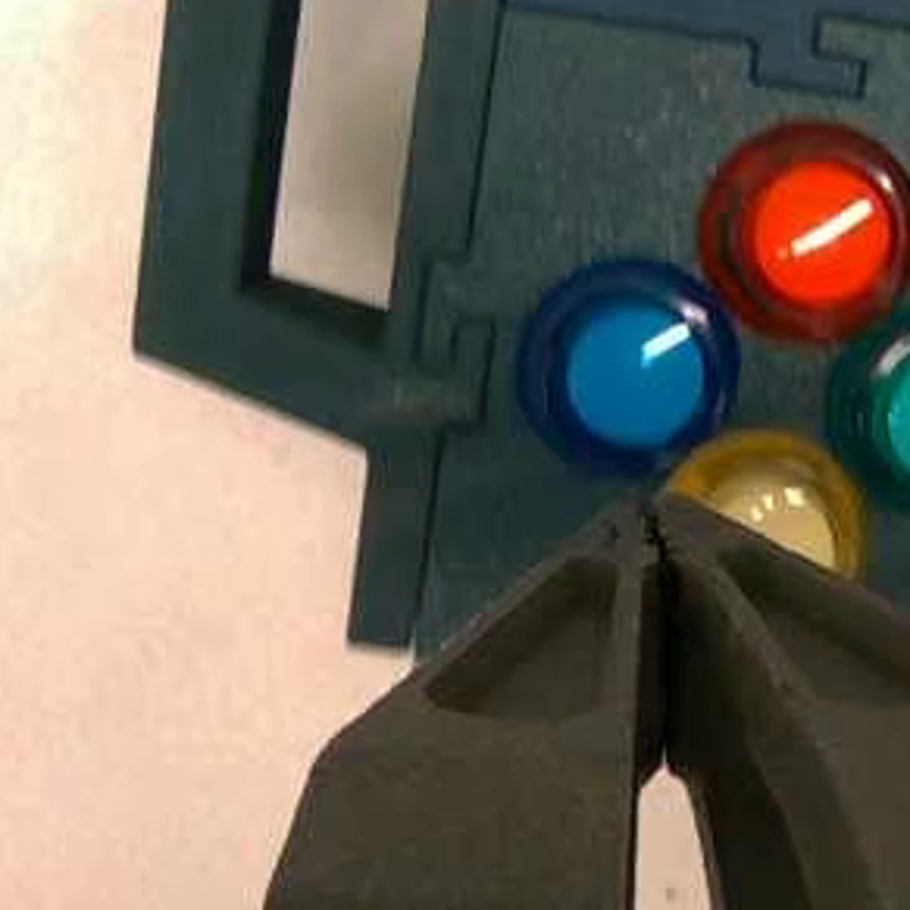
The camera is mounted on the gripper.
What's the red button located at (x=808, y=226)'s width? 3.1 centimeters
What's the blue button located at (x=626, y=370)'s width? 3.2 centimeters
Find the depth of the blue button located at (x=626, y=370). 19.5 centimeters
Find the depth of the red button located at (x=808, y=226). 19.4 centimeters
